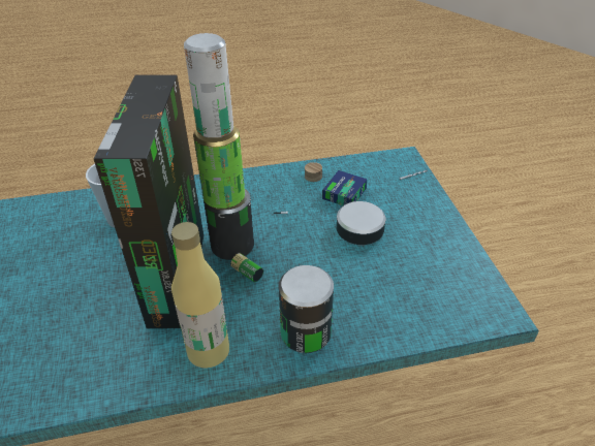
What's the z-distance of the point at x=180, y=188 from the camera? Answer: approximately 77.0 cm
Say the depth of the box at x=150, y=189. Answer: approximately 63.2 cm
Is the can at x=361, y=223 farther from the camera than the point at x=162, y=299, or is it the other way around? Answer: the can at x=361, y=223
I'm wondering how far the box at x=150, y=189 is from the can at x=361, y=223. Answer: approximately 40.7 cm
The cylinder at x=313, y=171 and the point at x=238, y=144: which is further from the camera? Answer: the cylinder at x=313, y=171
Is the point at x=196, y=336 in excess of 100 cm from the lens? Reply YES or NO. Answer: NO
distance camera the point at x=77, y=129 Answer: approximately 260.9 cm
